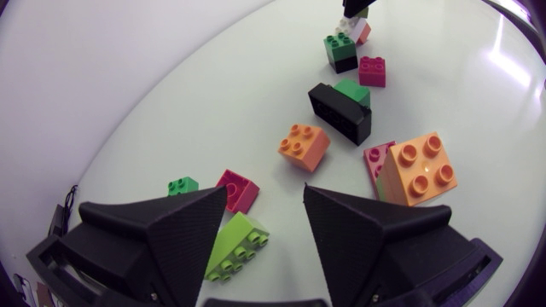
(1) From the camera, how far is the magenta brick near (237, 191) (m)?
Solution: About 0.164 m.
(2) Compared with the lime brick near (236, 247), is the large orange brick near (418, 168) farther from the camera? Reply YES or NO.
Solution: NO.
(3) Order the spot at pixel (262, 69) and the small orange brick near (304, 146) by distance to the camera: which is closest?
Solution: The small orange brick near (304, 146).
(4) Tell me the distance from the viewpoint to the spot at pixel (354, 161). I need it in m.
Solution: About 0.155 m.
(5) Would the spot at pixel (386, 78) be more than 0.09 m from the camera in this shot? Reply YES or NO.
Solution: YES.
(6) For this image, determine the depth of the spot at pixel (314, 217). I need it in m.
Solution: About 0.108 m.
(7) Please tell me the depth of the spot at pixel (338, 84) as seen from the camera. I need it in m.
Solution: About 0.171 m.
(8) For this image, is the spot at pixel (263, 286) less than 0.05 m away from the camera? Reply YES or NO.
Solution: NO.
